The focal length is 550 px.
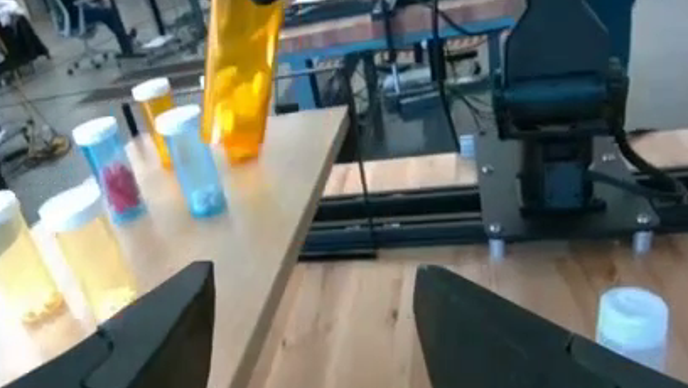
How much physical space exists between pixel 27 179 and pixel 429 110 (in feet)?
7.72

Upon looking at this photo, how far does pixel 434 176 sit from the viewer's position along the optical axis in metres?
0.59

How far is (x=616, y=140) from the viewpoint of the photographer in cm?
45.4

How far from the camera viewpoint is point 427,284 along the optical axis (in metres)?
0.10

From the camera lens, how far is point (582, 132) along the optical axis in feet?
1.43

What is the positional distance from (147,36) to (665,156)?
5105 millimetres

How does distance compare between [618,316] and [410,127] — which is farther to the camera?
[410,127]

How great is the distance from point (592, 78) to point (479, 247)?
0.519 feet

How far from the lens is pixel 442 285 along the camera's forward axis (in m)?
0.10

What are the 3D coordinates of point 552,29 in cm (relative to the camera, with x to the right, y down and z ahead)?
(14.7, -11.7, 41.0)

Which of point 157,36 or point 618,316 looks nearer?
point 618,316

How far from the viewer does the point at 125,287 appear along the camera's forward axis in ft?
0.78

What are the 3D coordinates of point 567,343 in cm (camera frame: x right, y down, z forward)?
(2.9, 2.0, 7.6)

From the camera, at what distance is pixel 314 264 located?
1.649ft

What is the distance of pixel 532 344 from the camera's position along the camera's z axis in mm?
75

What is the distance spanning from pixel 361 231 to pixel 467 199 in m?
0.10

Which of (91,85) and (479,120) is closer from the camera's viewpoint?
(479,120)

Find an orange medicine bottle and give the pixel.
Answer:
(240, 53)
